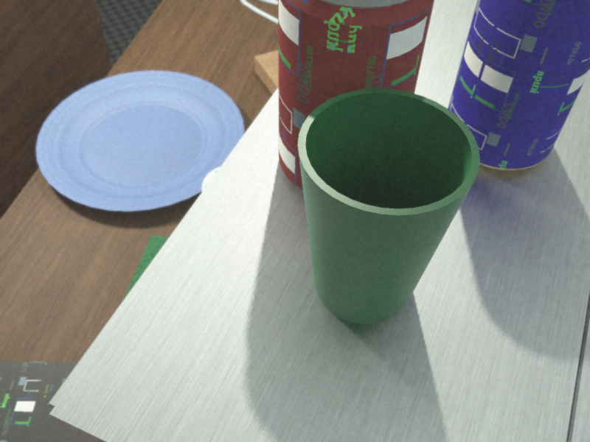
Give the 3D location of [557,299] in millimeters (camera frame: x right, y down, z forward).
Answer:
(131, 39, 306)

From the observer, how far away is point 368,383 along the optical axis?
275 millimetres

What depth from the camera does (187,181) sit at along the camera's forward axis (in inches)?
29.16

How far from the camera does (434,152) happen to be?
263mm

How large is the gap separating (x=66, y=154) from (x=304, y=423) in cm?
60.6

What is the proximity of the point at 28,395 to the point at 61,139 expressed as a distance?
0.344m

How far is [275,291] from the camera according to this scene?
0.305 meters

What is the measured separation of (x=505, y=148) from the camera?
34.4cm

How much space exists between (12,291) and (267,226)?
1.425 feet

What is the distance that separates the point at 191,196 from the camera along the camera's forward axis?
71.4 cm

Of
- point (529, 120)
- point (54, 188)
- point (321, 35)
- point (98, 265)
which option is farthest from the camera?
point (54, 188)

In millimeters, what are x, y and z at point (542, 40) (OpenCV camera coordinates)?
(117, -85, 290)

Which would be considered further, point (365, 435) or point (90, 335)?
point (90, 335)

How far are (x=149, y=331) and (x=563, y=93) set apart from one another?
9.46 inches

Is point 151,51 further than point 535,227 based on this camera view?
Yes

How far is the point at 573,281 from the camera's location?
31.3 centimetres

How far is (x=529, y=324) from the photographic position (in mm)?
296
